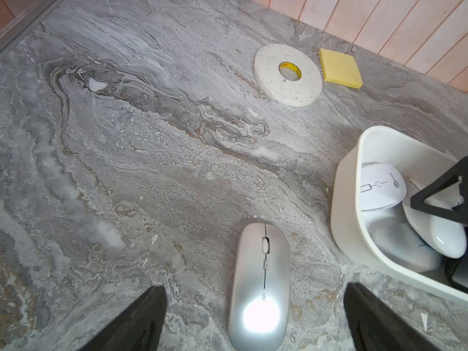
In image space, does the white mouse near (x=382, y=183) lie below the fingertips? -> No.
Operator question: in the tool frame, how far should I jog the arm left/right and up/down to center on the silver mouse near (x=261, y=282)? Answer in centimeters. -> Shift 0.5 centimetres right and 7.3 centimetres down.
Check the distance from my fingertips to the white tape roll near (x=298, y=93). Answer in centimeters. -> Something like 29.3 centimetres.
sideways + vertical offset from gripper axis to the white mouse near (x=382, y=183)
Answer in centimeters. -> The gripper should go 16.6 centimetres right and 3.2 centimetres down.
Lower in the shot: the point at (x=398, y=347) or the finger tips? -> In the shot, the point at (x=398, y=347) appears lower than the finger tips.
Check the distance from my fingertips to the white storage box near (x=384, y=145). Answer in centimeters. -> Something like 25.2 centimetres.
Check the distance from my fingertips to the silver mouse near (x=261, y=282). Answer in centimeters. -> Something like 9.5 centimetres.
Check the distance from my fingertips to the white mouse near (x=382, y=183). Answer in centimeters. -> Something like 23.6 centimetres.
